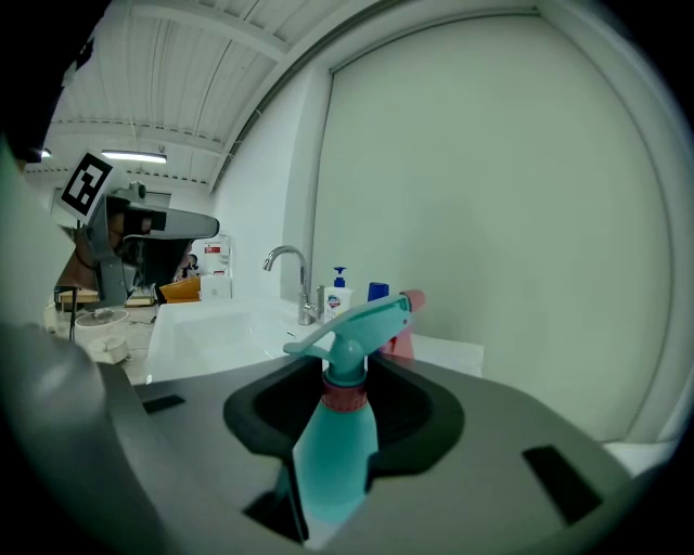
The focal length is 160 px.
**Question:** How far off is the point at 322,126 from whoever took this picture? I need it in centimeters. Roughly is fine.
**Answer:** 82 cm

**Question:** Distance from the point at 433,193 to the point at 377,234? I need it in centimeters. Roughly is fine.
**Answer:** 25 cm

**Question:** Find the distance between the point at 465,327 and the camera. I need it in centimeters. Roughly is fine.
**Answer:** 42 cm

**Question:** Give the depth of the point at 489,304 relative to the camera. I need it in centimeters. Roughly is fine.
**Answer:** 38 cm

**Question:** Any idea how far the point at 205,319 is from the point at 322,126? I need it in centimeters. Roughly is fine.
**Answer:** 120 cm

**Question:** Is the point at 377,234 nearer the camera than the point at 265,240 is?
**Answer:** Yes

